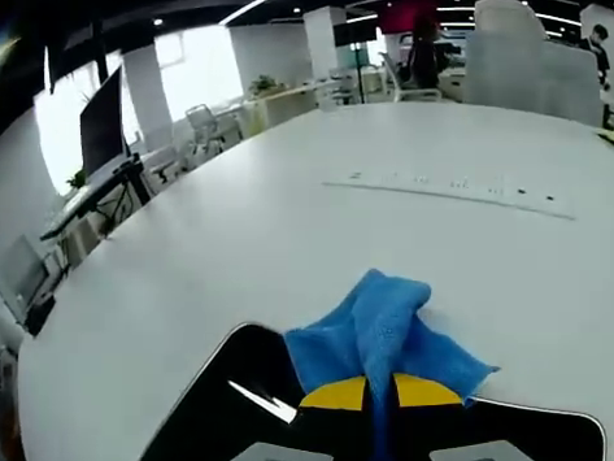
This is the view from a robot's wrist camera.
* **lens-to-long power strip located at (454, 187) distance (cm):** 26
* **real distance the long power strip located at (454, 187) to point (427, 233) (cm):** 9
* **far object point (510, 370) vs point (371, 211):** point (371, 211)
* **far object point (347, 220) vs the blue cloth located at (377, 329):** point (347, 220)
* **measured depth of point (427, 233) (cm):** 21
* **point (377, 291) observed depth (cm):** 14
* **camera depth of point (378, 73) (cm):** 428
* **distance point (582, 225) to the blue cloth located at (377, 329) (cm):** 23
